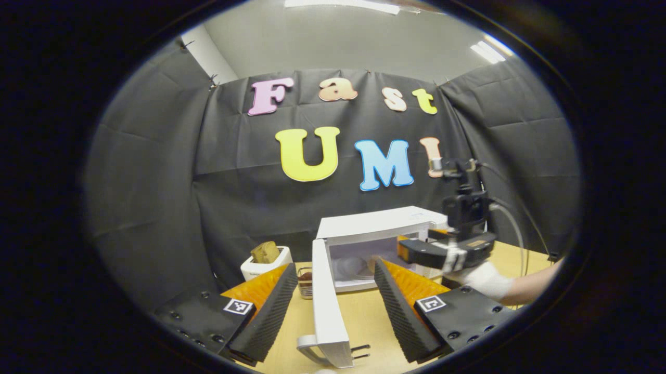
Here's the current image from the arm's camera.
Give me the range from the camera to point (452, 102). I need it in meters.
approximately 1.014 m

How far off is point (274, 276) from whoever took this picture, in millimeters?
approximately 115 mm

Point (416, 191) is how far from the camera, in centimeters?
approximately 94.6 cm

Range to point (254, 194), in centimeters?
approximately 77.2 cm

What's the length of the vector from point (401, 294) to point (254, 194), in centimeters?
approximately 82.2 cm

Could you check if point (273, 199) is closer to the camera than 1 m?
yes

